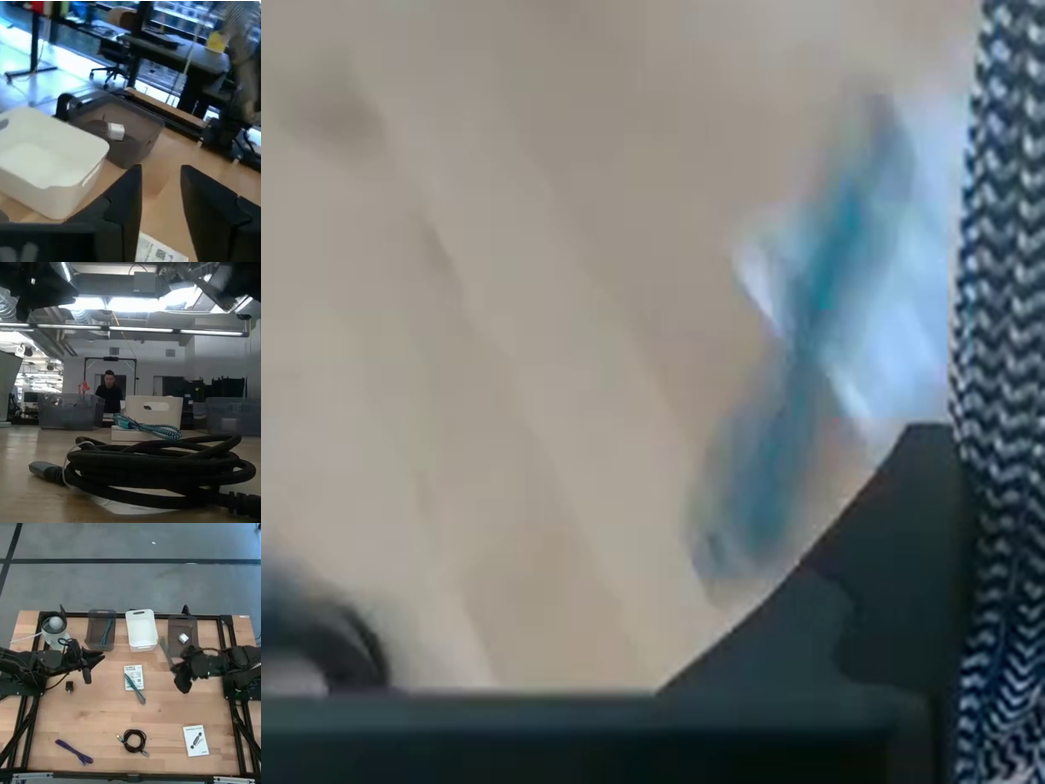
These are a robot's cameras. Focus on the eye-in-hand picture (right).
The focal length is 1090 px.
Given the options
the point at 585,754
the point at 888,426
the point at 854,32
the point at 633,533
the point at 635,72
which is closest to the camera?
the point at 585,754

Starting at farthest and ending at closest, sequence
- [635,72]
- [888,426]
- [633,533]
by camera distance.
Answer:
[635,72]
[633,533]
[888,426]

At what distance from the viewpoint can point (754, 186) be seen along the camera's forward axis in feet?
1.298

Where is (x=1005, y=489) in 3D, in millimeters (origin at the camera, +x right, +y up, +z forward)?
(30, -8, 90)

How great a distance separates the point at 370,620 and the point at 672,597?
11.1 cm

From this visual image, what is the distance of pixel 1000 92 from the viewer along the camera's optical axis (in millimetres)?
78

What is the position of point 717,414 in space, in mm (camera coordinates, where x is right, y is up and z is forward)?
(23, -8, 370)

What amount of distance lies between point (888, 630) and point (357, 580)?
1.194 ft

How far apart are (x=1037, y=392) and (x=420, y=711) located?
6.1cm

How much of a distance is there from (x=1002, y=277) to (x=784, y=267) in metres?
0.277

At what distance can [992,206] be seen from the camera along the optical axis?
0.082 meters

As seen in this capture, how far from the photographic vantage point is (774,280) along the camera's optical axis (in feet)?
1.177

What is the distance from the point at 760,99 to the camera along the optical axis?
40.8 centimetres

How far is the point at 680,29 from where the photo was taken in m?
0.437

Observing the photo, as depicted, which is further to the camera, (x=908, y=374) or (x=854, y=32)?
(x=854, y=32)

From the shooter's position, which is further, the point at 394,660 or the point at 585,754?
the point at 394,660

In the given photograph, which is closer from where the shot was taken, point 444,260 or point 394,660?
point 394,660

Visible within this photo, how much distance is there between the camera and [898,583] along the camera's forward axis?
7.4 centimetres

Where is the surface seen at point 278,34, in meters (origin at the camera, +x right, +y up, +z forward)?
(-0.167, 0.165, 0.538)

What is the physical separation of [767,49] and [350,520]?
23.0 cm

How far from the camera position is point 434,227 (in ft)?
1.491

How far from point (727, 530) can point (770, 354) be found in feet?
0.199

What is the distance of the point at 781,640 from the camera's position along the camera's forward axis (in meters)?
0.068
